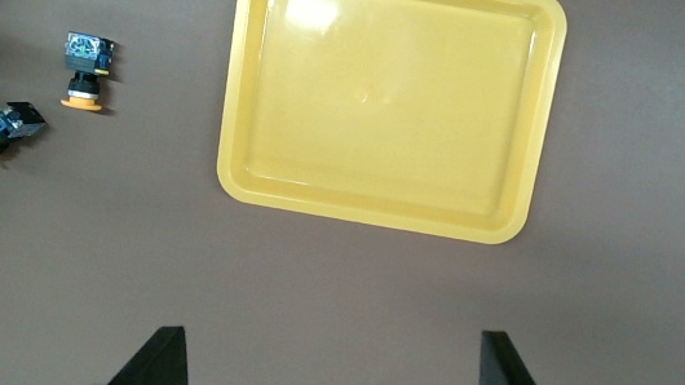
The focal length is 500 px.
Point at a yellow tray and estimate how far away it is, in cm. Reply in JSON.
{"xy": [381, 92], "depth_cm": 54.3}
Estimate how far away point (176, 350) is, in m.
0.143
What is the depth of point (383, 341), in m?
0.581
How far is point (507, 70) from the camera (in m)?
0.535
